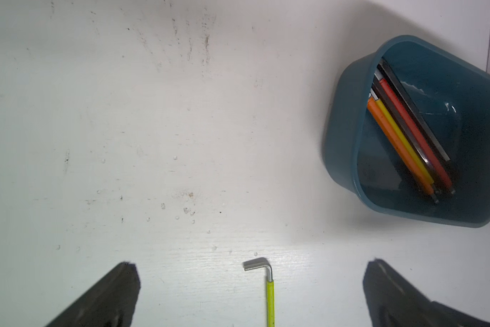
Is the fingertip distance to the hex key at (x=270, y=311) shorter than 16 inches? Yes.
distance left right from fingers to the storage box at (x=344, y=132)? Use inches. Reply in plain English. About 3.7 inches right.
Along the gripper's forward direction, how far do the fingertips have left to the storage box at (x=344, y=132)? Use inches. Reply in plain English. 6.1 inches ahead.
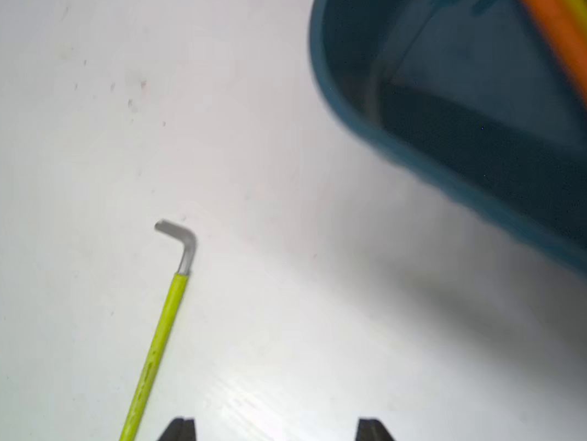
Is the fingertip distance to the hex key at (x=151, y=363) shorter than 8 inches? Yes.
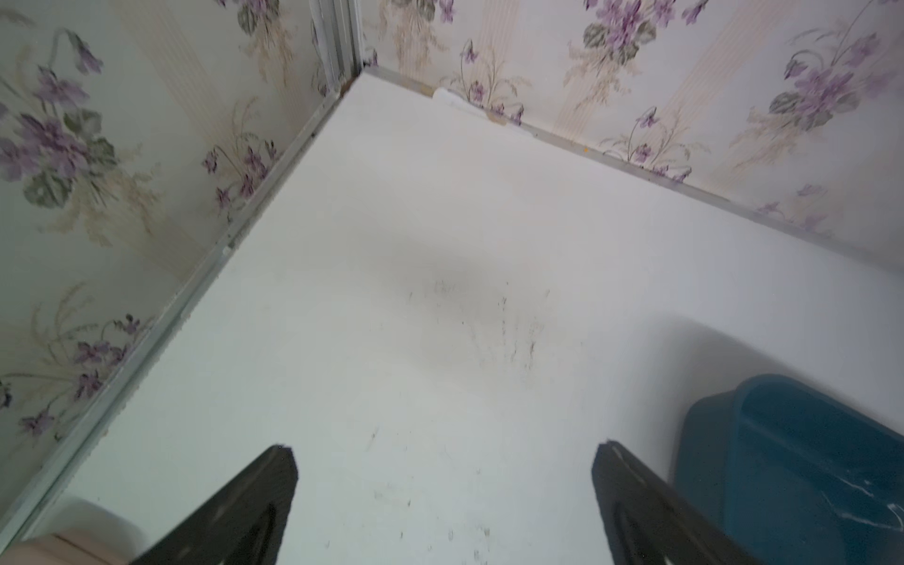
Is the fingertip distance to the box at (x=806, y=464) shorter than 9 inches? No.
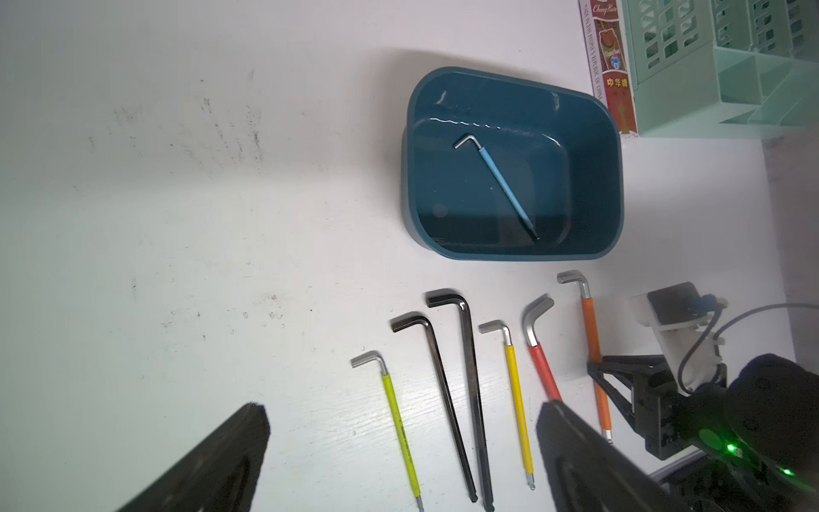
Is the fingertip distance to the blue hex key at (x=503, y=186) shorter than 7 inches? No.
